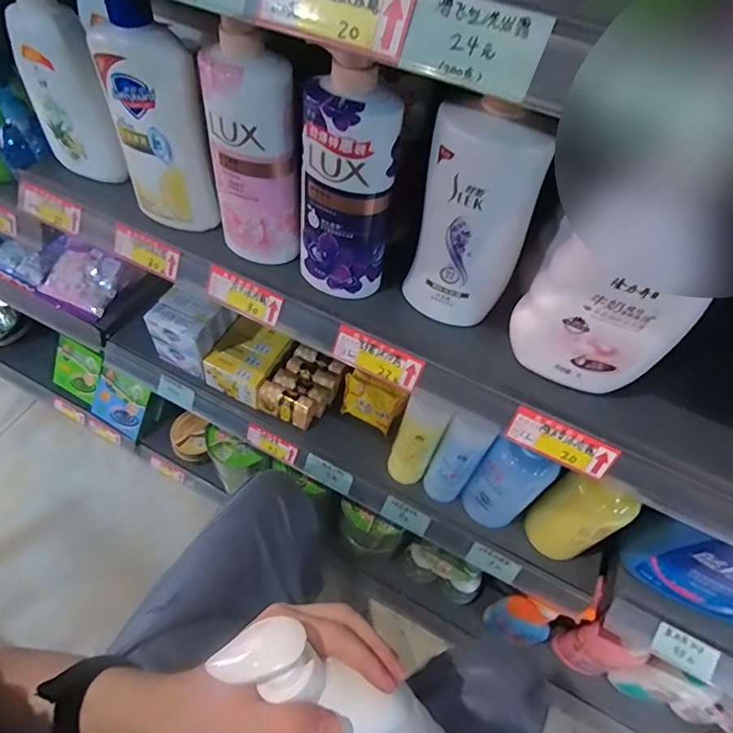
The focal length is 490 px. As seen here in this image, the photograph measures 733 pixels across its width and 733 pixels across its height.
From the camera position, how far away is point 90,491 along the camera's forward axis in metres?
1.17

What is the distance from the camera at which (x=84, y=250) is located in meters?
0.89

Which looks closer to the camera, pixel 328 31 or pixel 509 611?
pixel 328 31

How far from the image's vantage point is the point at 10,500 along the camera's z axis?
1.16m

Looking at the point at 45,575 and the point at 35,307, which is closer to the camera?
the point at 35,307

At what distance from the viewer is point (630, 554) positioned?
2.178 ft

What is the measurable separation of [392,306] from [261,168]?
0.19m

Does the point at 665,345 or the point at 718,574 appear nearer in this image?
the point at 665,345

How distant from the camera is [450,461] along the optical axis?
673 mm

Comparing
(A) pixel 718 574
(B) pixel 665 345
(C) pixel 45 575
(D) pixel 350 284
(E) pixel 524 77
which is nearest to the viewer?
(E) pixel 524 77

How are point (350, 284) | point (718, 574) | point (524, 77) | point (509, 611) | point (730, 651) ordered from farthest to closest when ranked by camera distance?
point (509, 611) → point (730, 651) → point (718, 574) → point (350, 284) → point (524, 77)

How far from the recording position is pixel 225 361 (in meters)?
0.79

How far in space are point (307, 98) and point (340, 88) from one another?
2.9 centimetres

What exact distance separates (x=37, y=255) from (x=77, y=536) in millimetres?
649

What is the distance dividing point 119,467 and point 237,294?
0.86 m

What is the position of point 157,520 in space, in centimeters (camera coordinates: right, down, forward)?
(-50.2, 36.7, 117.5)

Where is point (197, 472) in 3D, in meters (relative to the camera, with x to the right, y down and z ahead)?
(-0.370, 0.230, 1.066)

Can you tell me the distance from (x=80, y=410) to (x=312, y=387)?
0.71 meters

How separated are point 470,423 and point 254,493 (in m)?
0.31

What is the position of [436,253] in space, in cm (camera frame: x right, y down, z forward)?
(6.3, -10.4, 44.5)

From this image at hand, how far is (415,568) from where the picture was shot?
3.033 feet

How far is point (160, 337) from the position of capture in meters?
0.77

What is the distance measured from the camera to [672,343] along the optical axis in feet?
1.34
